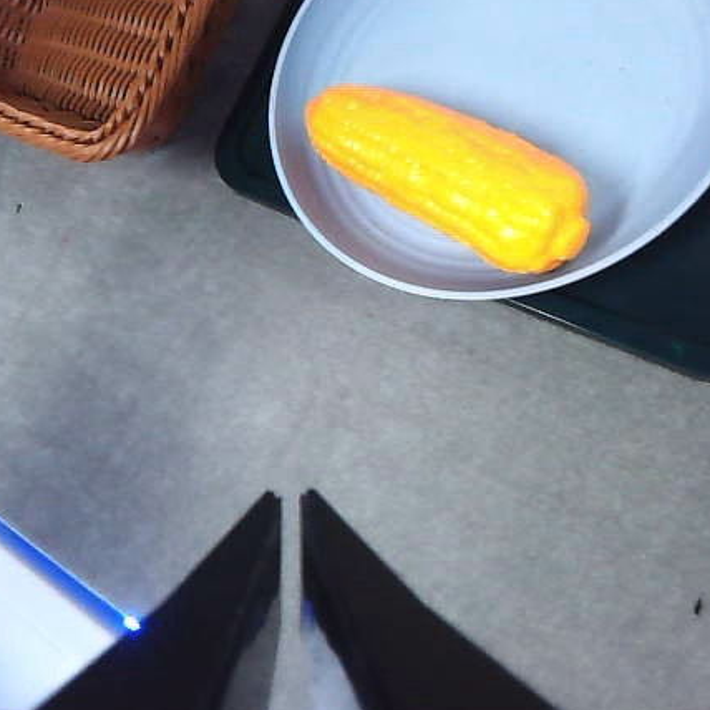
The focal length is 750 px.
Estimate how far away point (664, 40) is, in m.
0.310
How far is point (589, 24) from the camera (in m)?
0.326
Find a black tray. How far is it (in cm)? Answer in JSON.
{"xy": [702, 302], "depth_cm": 28.3}
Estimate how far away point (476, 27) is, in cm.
34.8
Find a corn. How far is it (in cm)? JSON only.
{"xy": [470, 178], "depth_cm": 28.3}
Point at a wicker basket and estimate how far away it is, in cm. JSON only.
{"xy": [68, 43], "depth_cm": 44.9}
